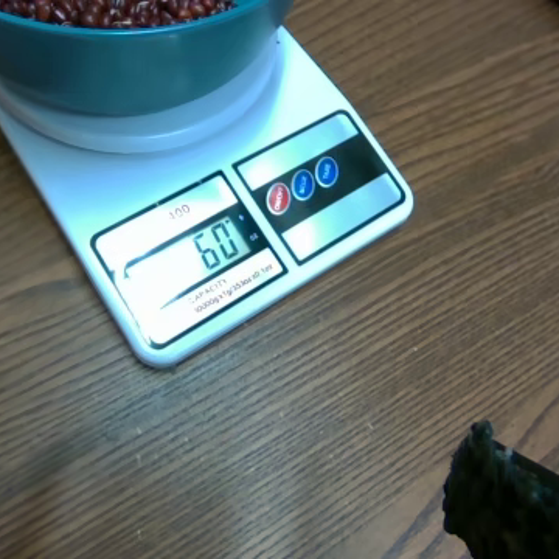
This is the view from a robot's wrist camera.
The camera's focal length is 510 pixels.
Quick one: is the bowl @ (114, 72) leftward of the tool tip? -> Yes.
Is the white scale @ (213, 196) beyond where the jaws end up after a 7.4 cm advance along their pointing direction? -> Yes.
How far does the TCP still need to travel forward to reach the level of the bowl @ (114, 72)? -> 0.107 m.
